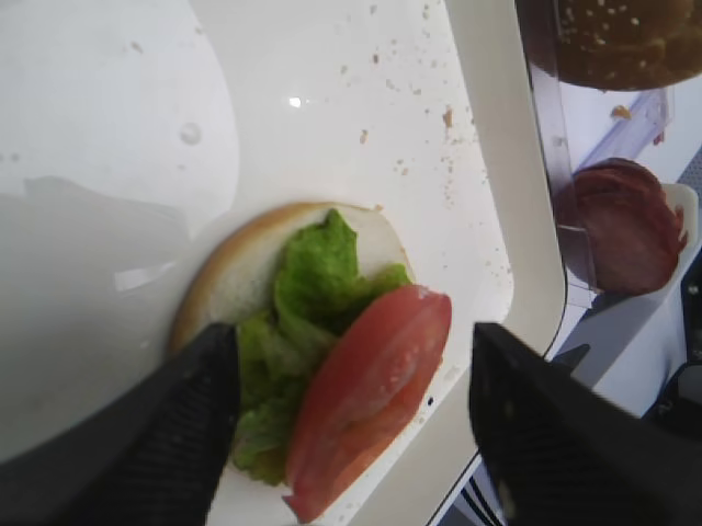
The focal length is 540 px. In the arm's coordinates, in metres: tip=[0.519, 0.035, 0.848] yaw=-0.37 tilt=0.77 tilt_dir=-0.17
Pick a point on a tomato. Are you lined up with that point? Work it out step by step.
Tomato: at (366, 391)
Spot straight below the gripper: (270, 321)
Gap right in the picture ≈ 0.014 m
Gap up in the picture ≈ -0.017 m
Picture right, in the arm's axes = (cos(yaw), sin(yaw)) = (cos(-0.37), sin(-0.37)) = (0.932, -0.362)
Picture up, in the arm's axes = (-sin(yaw), cos(yaw)) = (0.362, 0.932)
Move = gap right × picture right + gap up × picture up = 0.014 × (0.932, -0.362) + (-0.017) × (0.362, 0.932) = (0.007, -0.021) m
Target = tip + move = (0.519, 0.035) + (0.007, -0.021) = (0.526, 0.014) m
Distance to move = √(0.007² + (-0.021)²) = 0.022 m
Lined up (within 0.02 m)? 0.022 ≥ 0.02, so no
